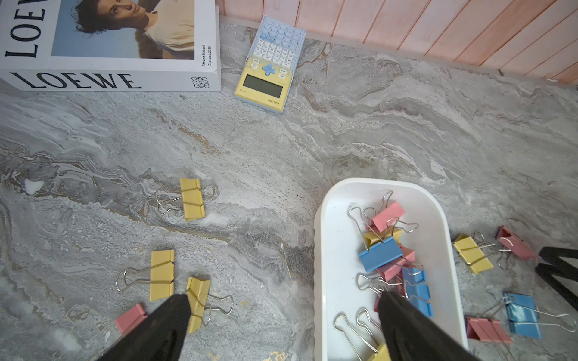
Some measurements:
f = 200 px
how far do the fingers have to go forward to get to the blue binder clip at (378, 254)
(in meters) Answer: approximately 0.13 meters
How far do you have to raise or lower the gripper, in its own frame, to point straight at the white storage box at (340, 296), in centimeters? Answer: down 15 centimeters
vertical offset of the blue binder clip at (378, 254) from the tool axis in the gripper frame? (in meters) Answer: down 0.11 meters
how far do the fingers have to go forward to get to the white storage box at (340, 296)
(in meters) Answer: approximately 0.11 meters
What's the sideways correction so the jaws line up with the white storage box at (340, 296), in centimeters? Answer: right 7 centimeters
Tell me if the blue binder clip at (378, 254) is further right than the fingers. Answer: yes
